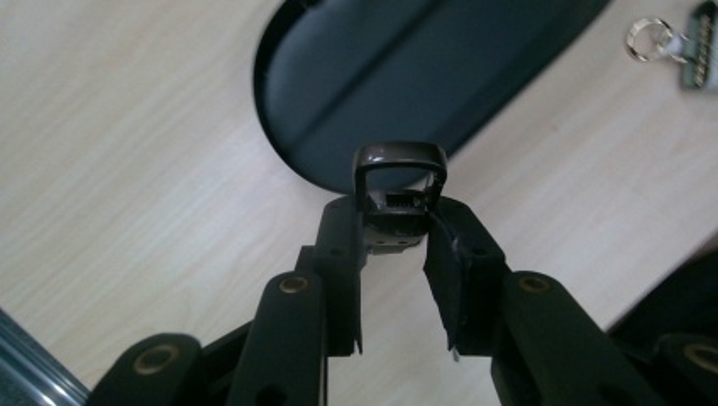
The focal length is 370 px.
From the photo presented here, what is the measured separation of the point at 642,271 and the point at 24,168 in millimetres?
483

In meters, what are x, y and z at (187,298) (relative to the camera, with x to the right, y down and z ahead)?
(-0.133, 0.074, 0.283)

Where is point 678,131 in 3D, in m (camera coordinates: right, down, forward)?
(0.249, -0.057, 0.285)

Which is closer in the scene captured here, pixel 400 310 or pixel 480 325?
pixel 480 325

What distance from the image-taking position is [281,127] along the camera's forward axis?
0.273m

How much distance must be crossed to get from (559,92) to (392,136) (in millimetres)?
133

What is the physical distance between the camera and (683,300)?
338mm

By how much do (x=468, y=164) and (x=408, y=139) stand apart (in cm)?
5.0

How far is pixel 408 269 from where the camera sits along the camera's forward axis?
28.7cm

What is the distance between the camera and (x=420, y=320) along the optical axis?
0.290 m

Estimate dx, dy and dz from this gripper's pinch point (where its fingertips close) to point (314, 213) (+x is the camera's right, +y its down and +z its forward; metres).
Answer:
(-0.044, 0.001, 0.167)

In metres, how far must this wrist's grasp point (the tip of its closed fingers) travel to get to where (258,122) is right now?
0.193

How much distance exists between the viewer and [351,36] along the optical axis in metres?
0.269

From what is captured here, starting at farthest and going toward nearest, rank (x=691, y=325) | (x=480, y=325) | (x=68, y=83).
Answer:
(x=691, y=325)
(x=68, y=83)
(x=480, y=325)

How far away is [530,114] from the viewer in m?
0.280

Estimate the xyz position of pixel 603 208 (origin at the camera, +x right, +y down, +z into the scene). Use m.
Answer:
(0.193, 0.004, 0.288)

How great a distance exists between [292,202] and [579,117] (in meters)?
0.230

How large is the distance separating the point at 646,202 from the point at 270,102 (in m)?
0.302

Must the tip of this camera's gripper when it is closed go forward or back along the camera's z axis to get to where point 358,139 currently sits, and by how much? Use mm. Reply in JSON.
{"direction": "forward", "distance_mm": 163}

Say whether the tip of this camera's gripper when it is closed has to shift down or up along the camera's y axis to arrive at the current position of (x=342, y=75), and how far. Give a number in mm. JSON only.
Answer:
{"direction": "up", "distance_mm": 102}

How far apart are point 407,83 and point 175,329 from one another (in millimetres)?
259

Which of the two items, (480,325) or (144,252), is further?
(144,252)

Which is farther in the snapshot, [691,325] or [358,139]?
[691,325]

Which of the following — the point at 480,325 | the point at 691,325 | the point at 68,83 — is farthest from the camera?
the point at 691,325

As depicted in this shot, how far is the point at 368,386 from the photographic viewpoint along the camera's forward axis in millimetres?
294

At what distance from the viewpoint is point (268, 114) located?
27.1 centimetres

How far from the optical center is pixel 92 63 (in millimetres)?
267
